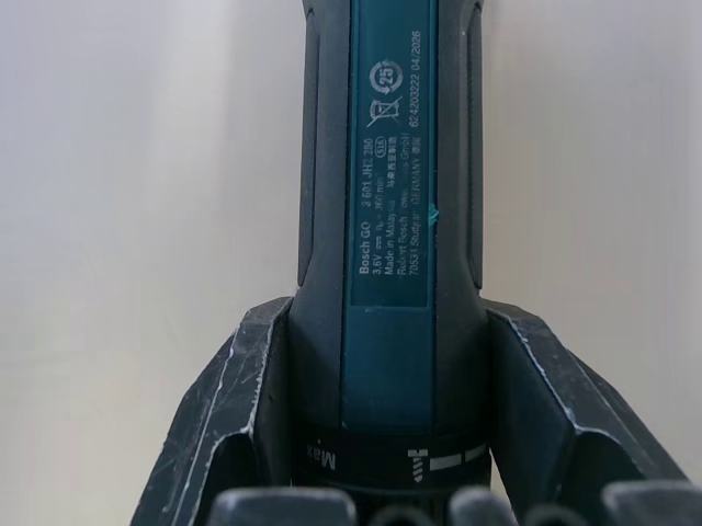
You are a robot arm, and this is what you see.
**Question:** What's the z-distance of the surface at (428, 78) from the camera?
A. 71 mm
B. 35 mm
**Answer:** A

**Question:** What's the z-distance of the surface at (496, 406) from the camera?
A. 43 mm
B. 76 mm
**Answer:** B

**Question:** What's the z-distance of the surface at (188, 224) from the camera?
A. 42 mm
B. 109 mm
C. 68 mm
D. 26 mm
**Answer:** B

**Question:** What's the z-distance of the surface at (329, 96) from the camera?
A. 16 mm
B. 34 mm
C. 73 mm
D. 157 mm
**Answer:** C

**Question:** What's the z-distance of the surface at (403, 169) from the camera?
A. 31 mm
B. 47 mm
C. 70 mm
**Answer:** C

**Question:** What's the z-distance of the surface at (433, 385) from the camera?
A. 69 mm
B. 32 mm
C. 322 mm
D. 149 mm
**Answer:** A

